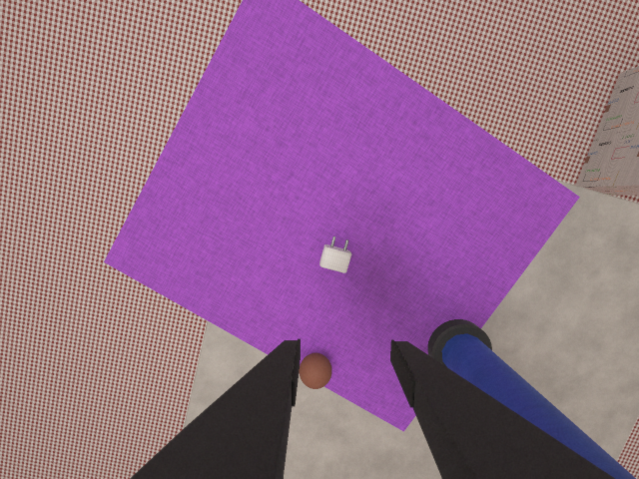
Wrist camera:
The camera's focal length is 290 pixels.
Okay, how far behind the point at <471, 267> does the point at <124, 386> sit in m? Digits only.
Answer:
1.02
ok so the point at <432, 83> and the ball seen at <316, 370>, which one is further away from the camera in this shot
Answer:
point at <432, 83>
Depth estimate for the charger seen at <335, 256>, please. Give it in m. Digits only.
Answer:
0.39
